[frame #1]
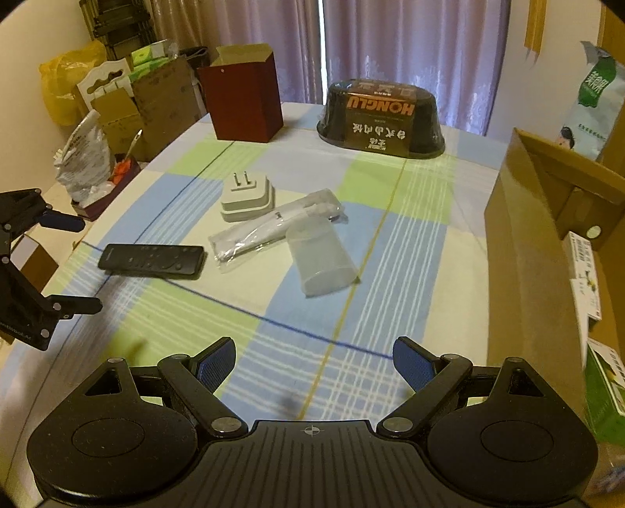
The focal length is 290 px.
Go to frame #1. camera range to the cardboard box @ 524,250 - 18.5cm
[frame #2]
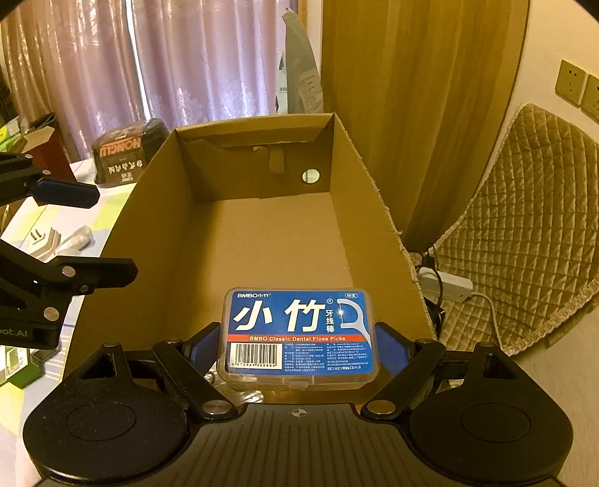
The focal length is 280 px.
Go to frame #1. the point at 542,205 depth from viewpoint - 15.7cm
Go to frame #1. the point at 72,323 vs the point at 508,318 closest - the point at 508,318
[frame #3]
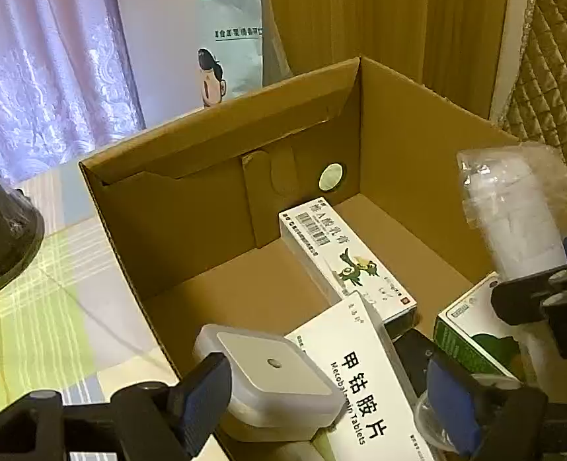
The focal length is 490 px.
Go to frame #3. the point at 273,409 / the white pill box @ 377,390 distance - 5.9cm
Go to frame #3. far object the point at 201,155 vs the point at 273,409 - the point at 201,155
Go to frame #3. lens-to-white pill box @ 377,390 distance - 23.1cm
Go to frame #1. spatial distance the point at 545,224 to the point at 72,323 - 47.8cm
